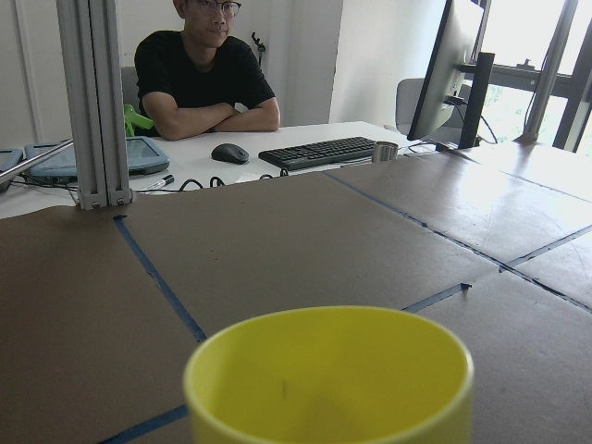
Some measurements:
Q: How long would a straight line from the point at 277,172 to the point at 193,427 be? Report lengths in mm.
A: 1033 millimeters
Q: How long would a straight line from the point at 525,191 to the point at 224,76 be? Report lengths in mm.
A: 991 millimeters
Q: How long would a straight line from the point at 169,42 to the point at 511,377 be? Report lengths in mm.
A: 1337 millimeters
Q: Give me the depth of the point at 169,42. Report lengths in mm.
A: 1349 millimeters
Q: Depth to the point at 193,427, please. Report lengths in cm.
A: 10.5 centimeters
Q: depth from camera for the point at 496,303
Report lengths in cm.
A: 48.3 centimeters
